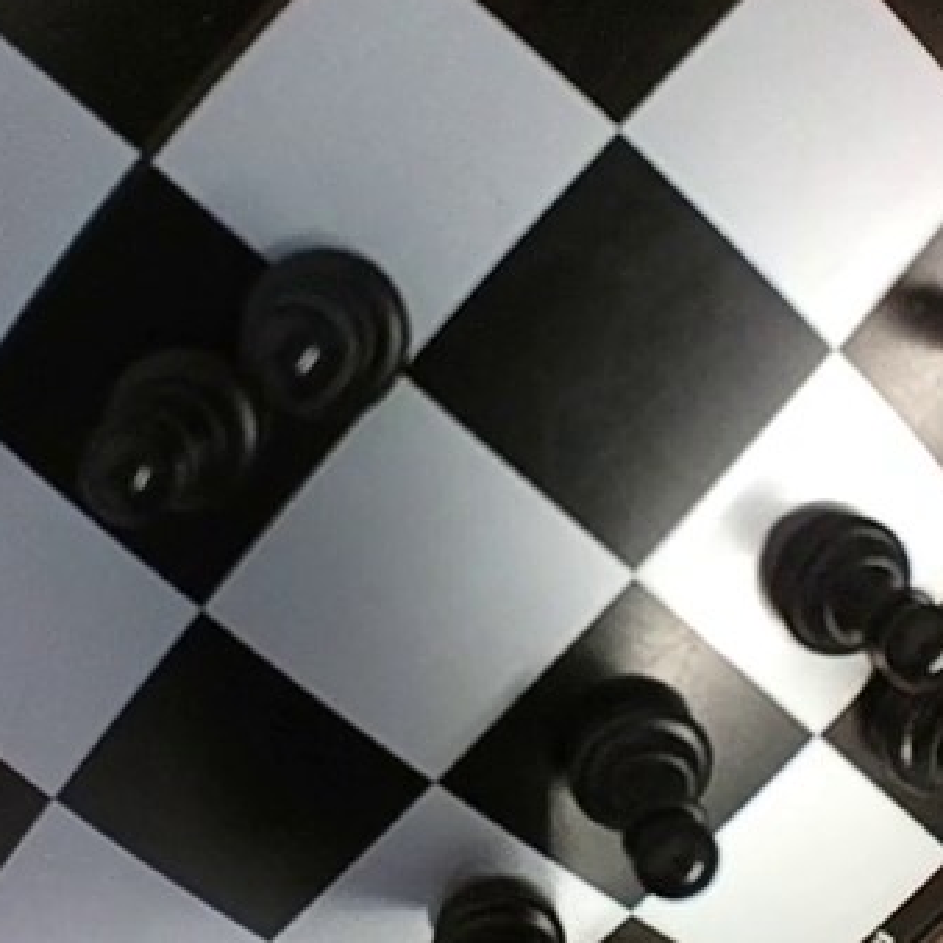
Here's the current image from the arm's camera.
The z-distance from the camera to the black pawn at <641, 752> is 9 cm.
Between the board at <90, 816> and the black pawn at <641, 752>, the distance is 6 cm.
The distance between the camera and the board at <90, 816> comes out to 10 cm.
